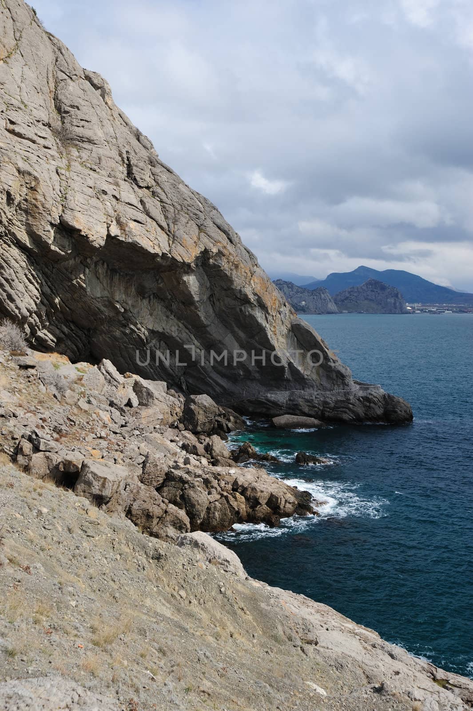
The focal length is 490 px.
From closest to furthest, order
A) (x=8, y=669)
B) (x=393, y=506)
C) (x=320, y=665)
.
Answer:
1. (x=8, y=669)
2. (x=320, y=665)
3. (x=393, y=506)

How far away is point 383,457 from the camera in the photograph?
152 ft

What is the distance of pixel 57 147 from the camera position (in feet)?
142

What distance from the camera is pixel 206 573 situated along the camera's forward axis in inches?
715

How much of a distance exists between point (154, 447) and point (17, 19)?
134 ft

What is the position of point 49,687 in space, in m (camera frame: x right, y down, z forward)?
(-3.53, 6.25, 9.27)

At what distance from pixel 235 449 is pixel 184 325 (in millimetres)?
16023

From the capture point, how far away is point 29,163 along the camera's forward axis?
128ft

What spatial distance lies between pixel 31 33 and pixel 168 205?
19.5 meters

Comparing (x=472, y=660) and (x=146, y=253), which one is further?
(x=146, y=253)

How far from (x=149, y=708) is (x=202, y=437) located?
3598 centimetres

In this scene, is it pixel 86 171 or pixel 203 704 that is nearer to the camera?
pixel 203 704

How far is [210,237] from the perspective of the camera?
51438 mm

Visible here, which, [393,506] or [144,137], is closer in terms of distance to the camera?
[393,506]

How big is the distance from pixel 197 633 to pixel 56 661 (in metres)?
5.97

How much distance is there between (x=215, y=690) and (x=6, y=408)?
2151 cm

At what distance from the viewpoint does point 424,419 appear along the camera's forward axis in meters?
58.8

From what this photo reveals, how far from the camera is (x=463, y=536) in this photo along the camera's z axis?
3092 cm

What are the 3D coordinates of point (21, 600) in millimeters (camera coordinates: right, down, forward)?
(-5304, 6033, 12133)

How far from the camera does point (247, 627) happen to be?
660 inches

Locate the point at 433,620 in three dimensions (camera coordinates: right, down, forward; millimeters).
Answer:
(9349, 12539, 23312)

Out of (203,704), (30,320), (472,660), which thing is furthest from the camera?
(30,320)

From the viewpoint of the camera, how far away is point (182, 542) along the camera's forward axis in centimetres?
2111
